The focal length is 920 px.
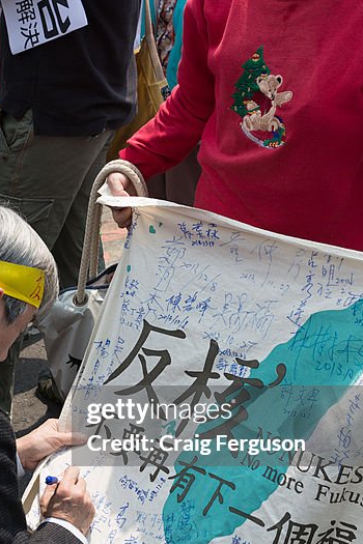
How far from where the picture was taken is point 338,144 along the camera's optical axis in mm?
1728

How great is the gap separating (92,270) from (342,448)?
2.58 ft

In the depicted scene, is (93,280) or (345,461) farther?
(93,280)

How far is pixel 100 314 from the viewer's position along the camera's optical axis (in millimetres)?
2033

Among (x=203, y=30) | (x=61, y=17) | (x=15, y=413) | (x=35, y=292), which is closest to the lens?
(x=35, y=292)

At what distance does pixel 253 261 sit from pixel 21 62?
103cm

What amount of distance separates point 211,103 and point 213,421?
2.41 ft

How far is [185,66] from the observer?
206 centimetres

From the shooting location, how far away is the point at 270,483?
67.2 inches

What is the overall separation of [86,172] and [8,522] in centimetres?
136

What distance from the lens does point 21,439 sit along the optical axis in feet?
6.57

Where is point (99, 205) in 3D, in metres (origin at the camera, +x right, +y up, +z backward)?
(-0.18, 0.15, -2.04)

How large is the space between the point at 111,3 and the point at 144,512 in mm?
1419

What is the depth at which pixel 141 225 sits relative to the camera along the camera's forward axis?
196 cm

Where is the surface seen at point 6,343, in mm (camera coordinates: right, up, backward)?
(-319, -130, -1662)

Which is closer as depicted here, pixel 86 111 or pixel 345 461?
pixel 345 461

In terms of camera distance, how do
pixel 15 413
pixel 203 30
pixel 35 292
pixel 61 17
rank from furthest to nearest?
1. pixel 15 413
2. pixel 61 17
3. pixel 203 30
4. pixel 35 292

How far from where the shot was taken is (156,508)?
1799 millimetres

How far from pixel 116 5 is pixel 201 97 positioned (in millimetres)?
621

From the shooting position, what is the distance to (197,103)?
2.09 metres

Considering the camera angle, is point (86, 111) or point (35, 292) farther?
point (86, 111)

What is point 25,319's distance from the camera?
5.53 feet

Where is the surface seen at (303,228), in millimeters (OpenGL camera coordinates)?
(245, 88, -1855)
